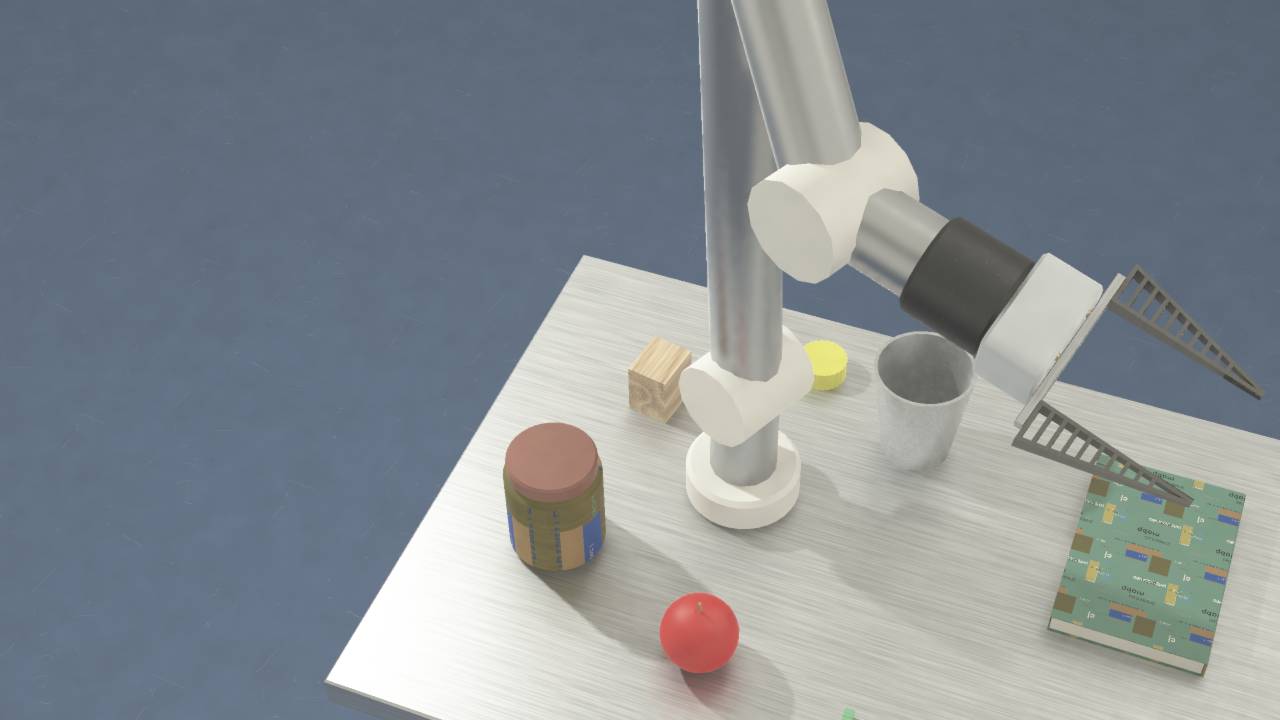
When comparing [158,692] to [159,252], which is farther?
[159,252]

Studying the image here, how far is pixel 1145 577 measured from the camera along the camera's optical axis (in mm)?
1439

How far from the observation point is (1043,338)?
3.495 ft

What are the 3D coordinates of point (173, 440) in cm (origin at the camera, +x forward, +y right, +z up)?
(272.9, -70.3, -12.1)

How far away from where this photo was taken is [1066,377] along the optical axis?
2.78 m

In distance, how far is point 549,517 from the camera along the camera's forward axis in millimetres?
1418

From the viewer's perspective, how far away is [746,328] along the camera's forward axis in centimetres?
135.7

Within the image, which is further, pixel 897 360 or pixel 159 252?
pixel 159 252

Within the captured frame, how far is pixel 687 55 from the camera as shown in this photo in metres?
3.35

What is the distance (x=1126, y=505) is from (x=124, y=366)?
1812 mm

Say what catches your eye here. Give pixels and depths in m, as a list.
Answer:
- book [1149,569]: 1.444 m
- jar [554,496]: 1.404 m

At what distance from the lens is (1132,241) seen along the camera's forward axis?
2988 millimetres

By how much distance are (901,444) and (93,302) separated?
1.80 m

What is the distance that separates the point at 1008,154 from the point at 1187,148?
311 millimetres

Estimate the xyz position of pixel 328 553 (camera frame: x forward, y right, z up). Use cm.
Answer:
(257.8, -44.3, -27.5)

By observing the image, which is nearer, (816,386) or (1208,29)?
(816,386)

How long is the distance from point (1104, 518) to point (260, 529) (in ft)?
4.81

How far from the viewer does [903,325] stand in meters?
2.87
